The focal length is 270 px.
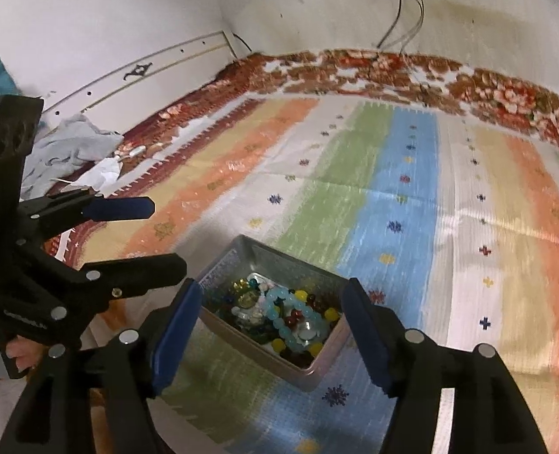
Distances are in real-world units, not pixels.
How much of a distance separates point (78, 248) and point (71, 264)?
38 mm

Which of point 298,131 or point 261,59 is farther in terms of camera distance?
point 261,59

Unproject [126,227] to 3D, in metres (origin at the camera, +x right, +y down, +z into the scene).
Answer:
(-0.268, 0.003, 0.416)

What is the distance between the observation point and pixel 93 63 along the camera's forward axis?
691mm

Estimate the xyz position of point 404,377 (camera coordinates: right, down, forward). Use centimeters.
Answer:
(3.7, 4.4, 6.3)

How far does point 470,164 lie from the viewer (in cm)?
41.6

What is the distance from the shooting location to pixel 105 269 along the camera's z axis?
0.104 metres

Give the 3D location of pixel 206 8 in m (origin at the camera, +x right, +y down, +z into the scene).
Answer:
(-0.374, -1.127, 1.003)

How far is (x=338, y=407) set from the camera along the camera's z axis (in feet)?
0.647

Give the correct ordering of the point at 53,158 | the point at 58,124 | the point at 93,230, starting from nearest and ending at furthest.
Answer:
1. the point at 93,230
2. the point at 53,158
3. the point at 58,124

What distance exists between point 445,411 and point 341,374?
0.112 meters

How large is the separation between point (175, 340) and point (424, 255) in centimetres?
31.1

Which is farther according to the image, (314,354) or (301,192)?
(301,192)

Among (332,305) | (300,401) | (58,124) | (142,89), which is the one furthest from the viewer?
(142,89)

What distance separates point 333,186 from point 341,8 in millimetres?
985

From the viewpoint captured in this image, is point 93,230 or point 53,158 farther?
point 53,158

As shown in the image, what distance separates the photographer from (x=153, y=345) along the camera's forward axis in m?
0.072

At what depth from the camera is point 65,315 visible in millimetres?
71

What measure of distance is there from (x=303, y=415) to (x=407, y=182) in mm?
372

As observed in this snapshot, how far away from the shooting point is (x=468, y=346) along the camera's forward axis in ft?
0.672

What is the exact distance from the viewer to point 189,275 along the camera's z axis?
0.330 metres

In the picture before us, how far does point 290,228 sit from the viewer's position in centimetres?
37.7

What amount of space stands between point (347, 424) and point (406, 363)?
17.6cm
